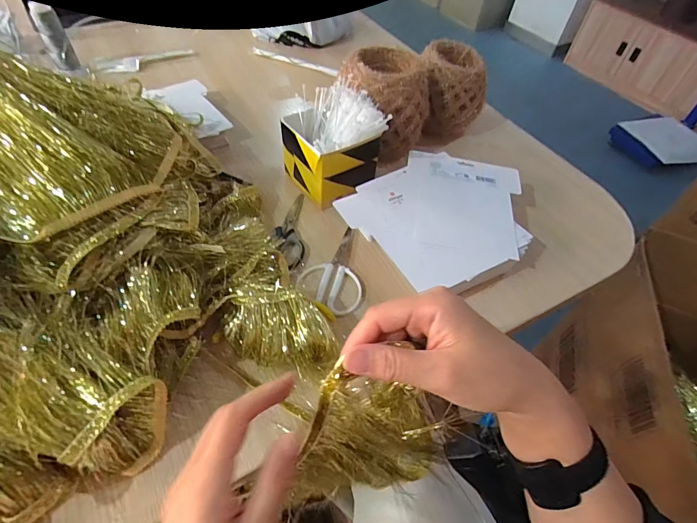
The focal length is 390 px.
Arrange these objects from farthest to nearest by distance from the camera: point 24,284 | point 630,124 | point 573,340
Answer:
point 630,124 → point 573,340 → point 24,284

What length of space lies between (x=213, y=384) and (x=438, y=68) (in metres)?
0.580

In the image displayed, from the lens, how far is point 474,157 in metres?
0.716

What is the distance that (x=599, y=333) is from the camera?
2.669 feet

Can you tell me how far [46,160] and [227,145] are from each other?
31.3 centimetres

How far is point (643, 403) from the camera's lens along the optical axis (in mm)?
629

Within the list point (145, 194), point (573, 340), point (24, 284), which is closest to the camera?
point (24, 284)

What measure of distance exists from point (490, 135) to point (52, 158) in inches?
26.72

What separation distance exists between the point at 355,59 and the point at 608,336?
709mm

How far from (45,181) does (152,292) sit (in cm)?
14.8

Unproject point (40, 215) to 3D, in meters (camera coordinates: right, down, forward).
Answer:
(-0.288, -0.043, 0.363)

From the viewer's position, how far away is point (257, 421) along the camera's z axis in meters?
0.377

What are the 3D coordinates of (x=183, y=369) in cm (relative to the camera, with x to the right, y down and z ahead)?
(-16.7, 11.0, 39.5)

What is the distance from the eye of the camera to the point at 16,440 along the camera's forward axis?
284 mm

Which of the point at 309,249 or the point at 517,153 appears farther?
the point at 517,153

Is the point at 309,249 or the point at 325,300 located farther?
the point at 309,249

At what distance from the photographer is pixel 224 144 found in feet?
2.157

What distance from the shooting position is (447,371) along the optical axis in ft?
0.754

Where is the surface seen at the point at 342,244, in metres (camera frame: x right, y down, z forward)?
(-0.008, -0.023, 0.526)

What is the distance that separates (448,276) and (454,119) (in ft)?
1.190

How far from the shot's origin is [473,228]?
1.647 ft

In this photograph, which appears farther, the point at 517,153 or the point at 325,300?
the point at 517,153

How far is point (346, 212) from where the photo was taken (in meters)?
0.502
